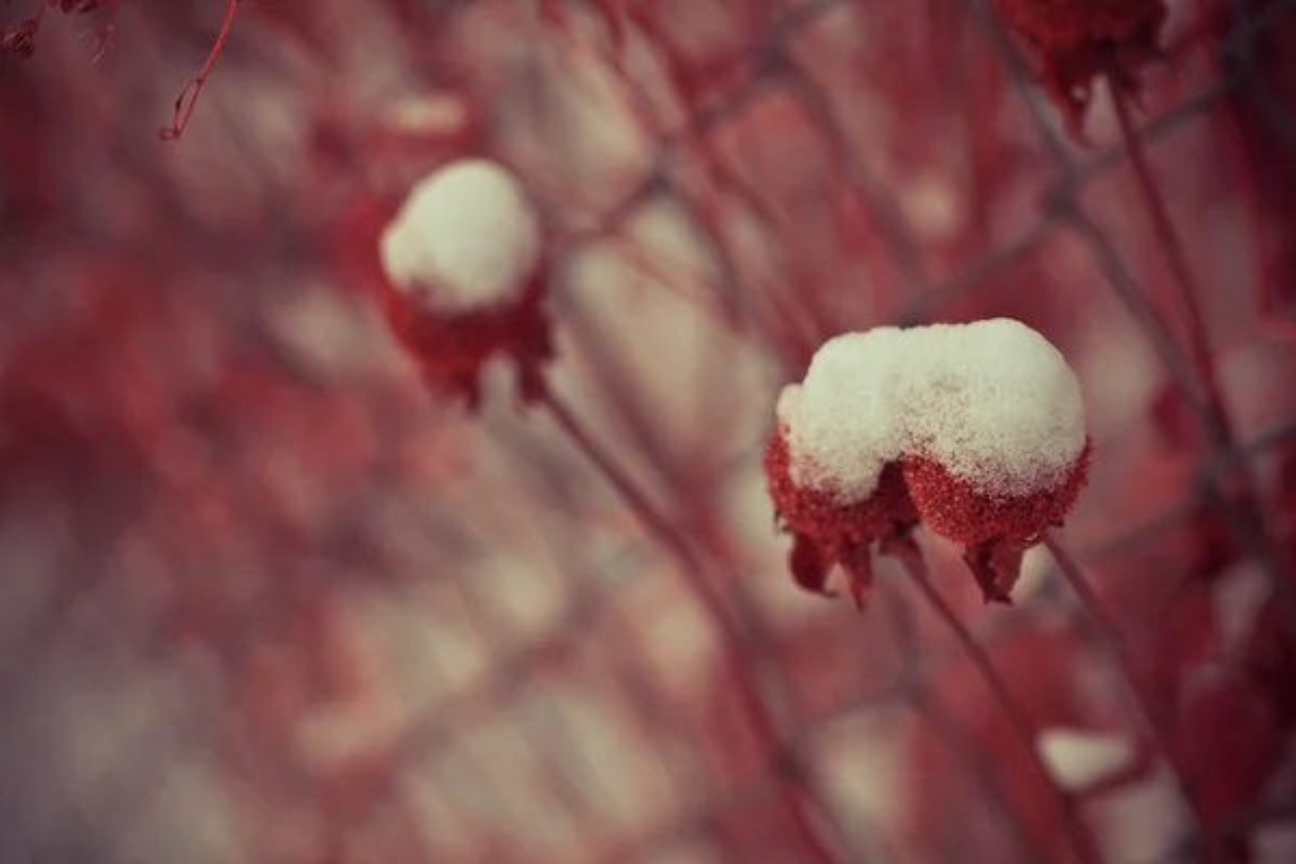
How wide does the red seed pod at (x=459, y=277) measure? Roughly is fine. Reply in plain English. Answer: I'd say 25 millimetres.
Along the viewing direction, how far away is the red seed pod at (x=459, y=277)? Roughly is fine. Reply in plain English. Answer: 259 millimetres, roughly.
Do you know how wide the small snowy bud at (x=463, y=238) is? Roughly is fine. Reply in plain English. Answer: Something like 23 millimetres.
How far away does the small snowy bud at (x=463, y=238) sit from the point where this was shot? Roughly is fine. Reply in plain English. Answer: About 260 millimetres.
Estimate the true distance between the small snowy bud at (x=463, y=238) and the red seed pod at (x=459, y=277). Roughly is fine. Reply in plain English. Answer: About 6 millimetres apart.
